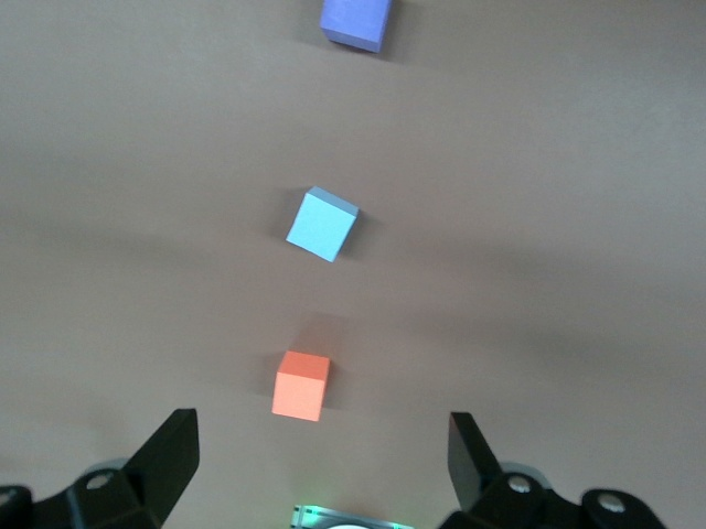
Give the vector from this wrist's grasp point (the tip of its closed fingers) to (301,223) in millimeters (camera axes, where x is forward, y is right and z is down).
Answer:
(312, -49, -108)

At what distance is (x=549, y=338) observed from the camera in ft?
1.854

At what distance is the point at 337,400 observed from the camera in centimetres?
61.4

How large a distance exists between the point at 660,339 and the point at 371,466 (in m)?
0.440

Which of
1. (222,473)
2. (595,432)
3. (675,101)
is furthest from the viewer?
(222,473)

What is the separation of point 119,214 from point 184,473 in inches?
19.57

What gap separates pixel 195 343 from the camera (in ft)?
1.963

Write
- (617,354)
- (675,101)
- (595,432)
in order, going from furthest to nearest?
1. (595,432)
2. (617,354)
3. (675,101)

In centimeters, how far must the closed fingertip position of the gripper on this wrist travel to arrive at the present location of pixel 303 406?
41.0

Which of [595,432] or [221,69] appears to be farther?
[595,432]

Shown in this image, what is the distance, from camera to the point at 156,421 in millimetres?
643

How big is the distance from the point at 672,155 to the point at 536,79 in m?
0.183

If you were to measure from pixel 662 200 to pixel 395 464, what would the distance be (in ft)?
1.659

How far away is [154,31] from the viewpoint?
47.9 centimetres

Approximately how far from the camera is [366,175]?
51.5 cm

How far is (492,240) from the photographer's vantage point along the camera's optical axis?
530 mm

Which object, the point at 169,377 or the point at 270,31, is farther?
the point at 169,377

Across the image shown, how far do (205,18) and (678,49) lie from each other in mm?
517

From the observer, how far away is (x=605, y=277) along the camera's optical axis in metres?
0.536

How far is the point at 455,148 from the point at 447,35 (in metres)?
0.121

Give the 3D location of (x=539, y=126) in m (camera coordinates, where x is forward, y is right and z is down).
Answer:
(0.487, 0.211, -0.161)

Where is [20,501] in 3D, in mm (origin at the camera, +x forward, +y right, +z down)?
(103, -81, 57)

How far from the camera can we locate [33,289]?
0.587 meters

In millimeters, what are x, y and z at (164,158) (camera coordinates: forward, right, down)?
(522, -235, -133)

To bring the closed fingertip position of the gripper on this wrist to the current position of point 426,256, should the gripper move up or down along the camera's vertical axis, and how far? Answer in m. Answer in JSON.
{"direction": "up", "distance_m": 0.072}

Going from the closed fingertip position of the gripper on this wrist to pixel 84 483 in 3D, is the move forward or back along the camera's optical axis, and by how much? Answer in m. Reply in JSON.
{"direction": "back", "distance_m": 0.046}

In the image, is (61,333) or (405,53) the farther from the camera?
(61,333)
